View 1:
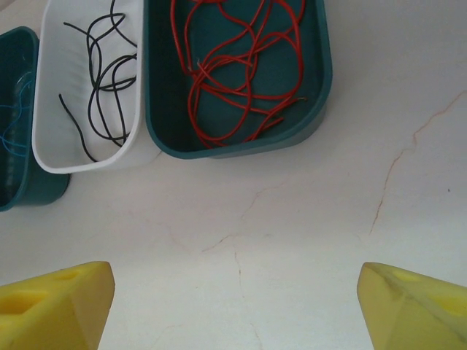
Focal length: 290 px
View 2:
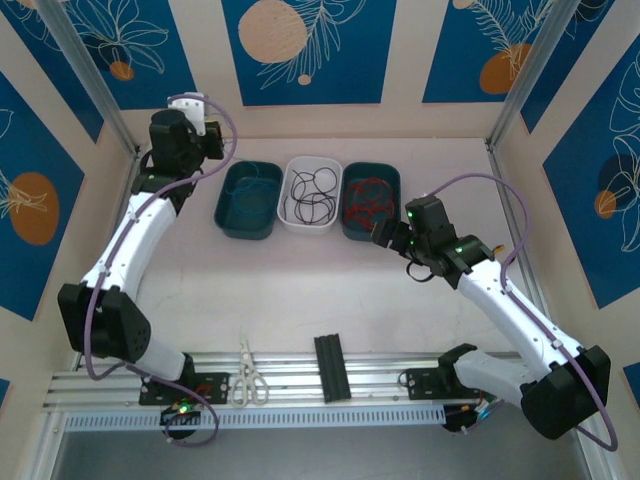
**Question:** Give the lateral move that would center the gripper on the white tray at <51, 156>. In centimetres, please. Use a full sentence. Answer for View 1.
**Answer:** Measured left/right from the fingertips, the white tray at <51, 156> sits 22 centimetres left.

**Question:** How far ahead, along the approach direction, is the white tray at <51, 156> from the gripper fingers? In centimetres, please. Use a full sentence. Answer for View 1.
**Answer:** Measured along the approach axis, the fingertips are short of the white tray at <51, 156> by 24 centimetres.

